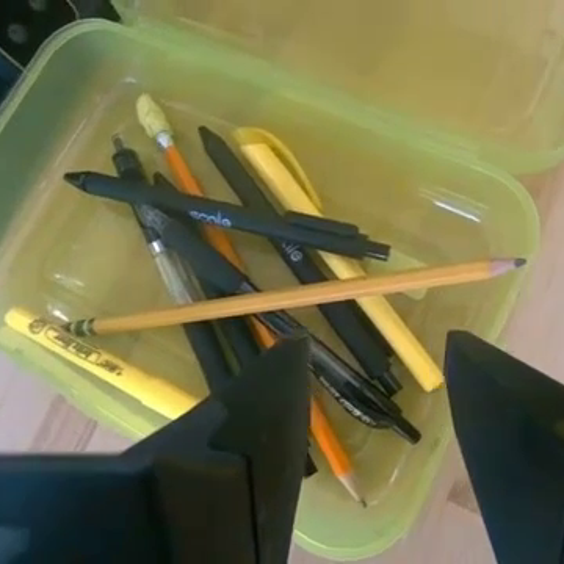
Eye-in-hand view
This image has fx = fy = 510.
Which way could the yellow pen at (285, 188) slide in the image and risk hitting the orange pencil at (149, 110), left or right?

left

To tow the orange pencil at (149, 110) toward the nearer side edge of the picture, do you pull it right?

no

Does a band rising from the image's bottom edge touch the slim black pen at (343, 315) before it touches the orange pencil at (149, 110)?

yes

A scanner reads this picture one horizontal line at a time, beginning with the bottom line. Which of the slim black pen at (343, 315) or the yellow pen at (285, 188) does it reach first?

the slim black pen

